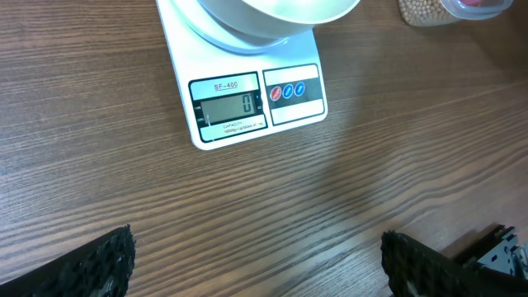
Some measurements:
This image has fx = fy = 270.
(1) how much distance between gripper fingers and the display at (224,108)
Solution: About 7 in.
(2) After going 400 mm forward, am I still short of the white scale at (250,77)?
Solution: no
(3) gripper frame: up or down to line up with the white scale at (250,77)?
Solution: Move up.
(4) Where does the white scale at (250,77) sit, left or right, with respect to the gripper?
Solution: Looks like left.
